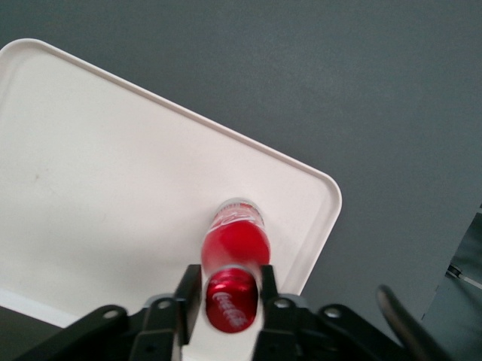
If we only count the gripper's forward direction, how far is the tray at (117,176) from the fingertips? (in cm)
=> 14.9 cm
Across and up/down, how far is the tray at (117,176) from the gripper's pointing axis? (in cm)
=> left: 12.2 cm, then up: 3.9 cm
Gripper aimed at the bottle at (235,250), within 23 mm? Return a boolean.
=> true
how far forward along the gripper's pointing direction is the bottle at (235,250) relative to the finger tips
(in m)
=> 0.016 m
